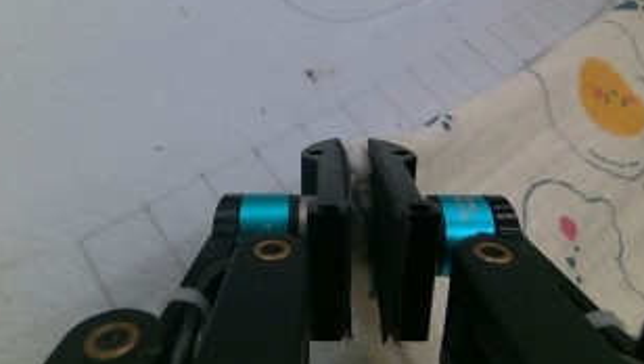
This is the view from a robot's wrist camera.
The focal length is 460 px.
**Question:** Which one is closer to the lens, the spot at 120,13 or the spot at 32,319, in this image?
**Answer:** The spot at 32,319 is closest.

**Question:** Which one is closer to the lens, the spot at 310,126 or the spot at 515,283, in this image?
**Answer:** The spot at 515,283 is closest.

**Question:** Which one is closer to the lens, the spot at 15,109 or the spot at 530,183, in this image?
**Answer:** The spot at 15,109 is closest.

**Question:** From the spot at 32,319, how far is the spot at 515,283?
**Answer:** Best guess: 4.4 inches.

**Question:** Please compute the straight-line distance between the spot at 120,13 and the spot at 187,166.
**Answer:** Just about 2.9 inches.

**Question:** the depth at the spot at 187,166?
**Answer:** 5.6 inches.

**Question:** Using depth, how far is the spot at 15,109 from the spot at 530,183?
**Answer:** roughly 7.0 inches

